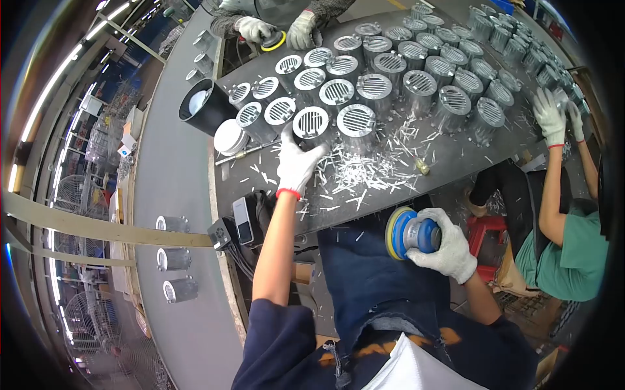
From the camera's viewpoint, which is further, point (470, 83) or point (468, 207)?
point (468, 207)

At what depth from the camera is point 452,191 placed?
3.505ft

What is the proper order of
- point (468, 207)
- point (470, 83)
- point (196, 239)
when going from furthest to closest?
point (468, 207) → point (196, 239) → point (470, 83)

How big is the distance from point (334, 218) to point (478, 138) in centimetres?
46.1

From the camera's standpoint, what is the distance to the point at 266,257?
361 mm

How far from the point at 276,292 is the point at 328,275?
0.30m

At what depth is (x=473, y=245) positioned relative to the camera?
814 mm

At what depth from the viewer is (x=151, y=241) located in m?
0.36

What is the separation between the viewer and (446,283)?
398 mm

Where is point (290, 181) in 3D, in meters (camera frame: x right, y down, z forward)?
(-0.038, -0.018, 0.407)

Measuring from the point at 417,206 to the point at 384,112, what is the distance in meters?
0.34

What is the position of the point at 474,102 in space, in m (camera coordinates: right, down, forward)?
(0.435, -0.233, 0.355)

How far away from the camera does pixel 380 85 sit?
42.3 cm

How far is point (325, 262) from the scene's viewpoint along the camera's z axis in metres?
0.63

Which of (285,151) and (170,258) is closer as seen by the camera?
(285,151)

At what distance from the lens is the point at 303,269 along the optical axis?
1.18 m

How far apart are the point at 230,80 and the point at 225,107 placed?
0.30 m

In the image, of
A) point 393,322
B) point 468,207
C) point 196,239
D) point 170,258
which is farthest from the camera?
point 468,207

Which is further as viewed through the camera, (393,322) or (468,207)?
(468,207)

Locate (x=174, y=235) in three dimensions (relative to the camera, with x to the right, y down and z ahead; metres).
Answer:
(-0.352, 0.116, 0.428)

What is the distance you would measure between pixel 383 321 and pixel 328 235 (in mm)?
396

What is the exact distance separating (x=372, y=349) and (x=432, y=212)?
0.26 meters

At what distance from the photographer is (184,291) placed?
563mm
